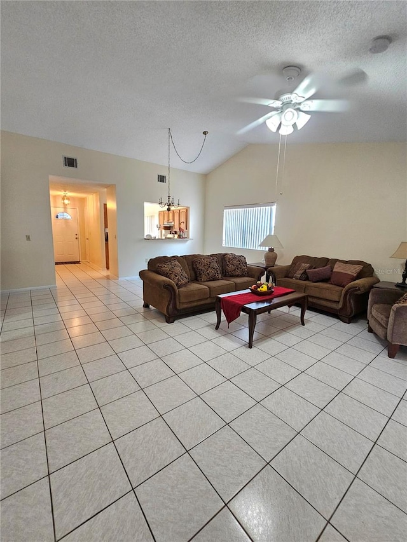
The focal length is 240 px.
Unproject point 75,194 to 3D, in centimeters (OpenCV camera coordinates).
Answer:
(-416, -251, 775)

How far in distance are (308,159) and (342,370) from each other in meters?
4.11

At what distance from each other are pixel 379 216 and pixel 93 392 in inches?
188

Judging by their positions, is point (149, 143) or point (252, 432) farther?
point (149, 143)

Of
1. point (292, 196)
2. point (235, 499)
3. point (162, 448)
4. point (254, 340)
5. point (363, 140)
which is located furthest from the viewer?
point (292, 196)

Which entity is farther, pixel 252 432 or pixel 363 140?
pixel 363 140

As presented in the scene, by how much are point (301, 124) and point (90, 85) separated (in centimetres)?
291

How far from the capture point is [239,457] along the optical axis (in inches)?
58.6

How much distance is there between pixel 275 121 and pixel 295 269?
265cm

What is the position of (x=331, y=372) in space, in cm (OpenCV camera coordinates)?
(129, 102, 239)

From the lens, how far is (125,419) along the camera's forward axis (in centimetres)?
175

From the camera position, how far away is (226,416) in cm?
180

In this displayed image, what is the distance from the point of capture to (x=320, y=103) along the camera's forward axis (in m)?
3.07

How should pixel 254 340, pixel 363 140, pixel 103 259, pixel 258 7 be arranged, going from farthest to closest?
pixel 103 259, pixel 363 140, pixel 254 340, pixel 258 7

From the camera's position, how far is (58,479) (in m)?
1.33

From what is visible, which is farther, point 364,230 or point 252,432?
point 364,230

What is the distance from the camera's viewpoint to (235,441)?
63.0 inches

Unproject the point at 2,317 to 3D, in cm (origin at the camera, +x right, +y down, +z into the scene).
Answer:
(-296, 68, 350)

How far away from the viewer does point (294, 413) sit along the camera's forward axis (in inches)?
72.7

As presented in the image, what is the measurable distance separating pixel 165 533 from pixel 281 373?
157cm

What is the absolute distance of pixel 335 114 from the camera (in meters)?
3.33

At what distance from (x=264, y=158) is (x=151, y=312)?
14.5ft

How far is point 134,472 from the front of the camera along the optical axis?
138cm
